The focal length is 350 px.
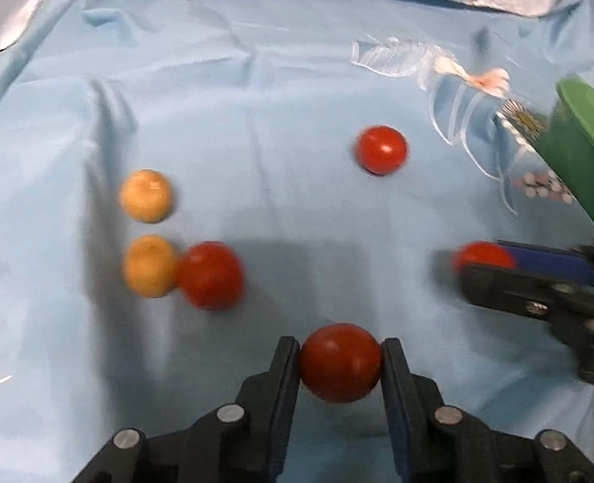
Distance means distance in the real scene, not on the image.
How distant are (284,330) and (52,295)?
107 mm

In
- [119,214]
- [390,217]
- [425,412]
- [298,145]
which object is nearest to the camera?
[425,412]

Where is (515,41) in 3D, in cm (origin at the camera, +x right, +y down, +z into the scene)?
(34.1, -33.9, 42.0)

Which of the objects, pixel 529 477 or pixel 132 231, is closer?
pixel 529 477

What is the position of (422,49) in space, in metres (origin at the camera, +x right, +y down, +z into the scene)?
(0.109, -0.178, 0.270)

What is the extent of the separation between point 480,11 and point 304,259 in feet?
2.013

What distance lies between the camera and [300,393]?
13.2 cm

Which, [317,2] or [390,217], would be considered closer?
[390,217]

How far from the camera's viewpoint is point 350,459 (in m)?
0.114

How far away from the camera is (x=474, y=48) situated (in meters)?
0.372

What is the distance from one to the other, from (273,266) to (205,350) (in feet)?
0.169

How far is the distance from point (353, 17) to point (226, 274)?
0.384 meters

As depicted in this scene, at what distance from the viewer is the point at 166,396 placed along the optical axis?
0.123 meters

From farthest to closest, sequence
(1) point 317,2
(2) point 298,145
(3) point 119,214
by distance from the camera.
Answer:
(1) point 317,2
(2) point 298,145
(3) point 119,214

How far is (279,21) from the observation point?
12.87 inches

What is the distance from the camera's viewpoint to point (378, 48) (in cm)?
25.8

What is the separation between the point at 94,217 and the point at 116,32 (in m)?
0.268

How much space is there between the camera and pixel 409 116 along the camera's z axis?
0.251 meters

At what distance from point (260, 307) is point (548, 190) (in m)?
0.195

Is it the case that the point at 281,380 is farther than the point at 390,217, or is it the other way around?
the point at 390,217

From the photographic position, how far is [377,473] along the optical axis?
110mm

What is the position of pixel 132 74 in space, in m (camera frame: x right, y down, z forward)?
(-0.117, -0.115, 0.203)

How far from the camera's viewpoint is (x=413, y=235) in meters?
0.185
